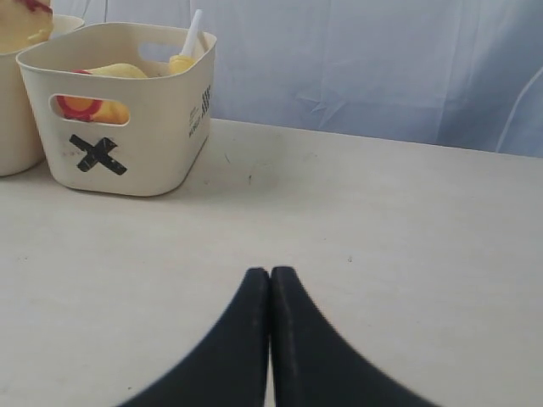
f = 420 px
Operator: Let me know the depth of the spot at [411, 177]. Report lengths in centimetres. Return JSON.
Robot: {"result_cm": 57.1}
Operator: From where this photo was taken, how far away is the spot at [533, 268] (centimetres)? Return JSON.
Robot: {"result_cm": 42.6}
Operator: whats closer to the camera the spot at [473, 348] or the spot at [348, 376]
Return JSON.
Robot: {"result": "spot at [348, 376]"}
